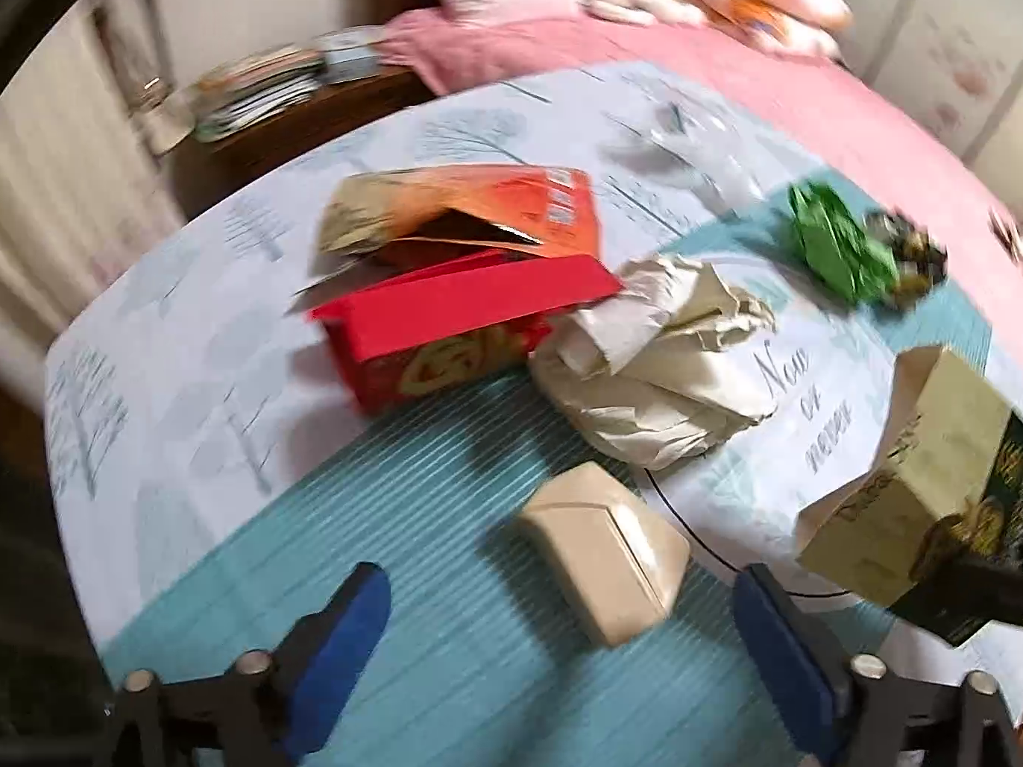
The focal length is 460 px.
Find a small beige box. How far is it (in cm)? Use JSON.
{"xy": [602, 551], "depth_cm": 14.1}
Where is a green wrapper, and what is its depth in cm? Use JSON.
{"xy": [842, 246], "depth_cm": 21.6}
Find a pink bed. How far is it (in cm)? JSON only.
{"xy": [818, 112], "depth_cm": 72.6}
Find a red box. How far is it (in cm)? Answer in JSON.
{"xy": [447, 329], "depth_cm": 12.6}
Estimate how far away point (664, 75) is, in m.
0.358
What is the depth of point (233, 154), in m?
0.544
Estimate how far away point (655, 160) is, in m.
0.274
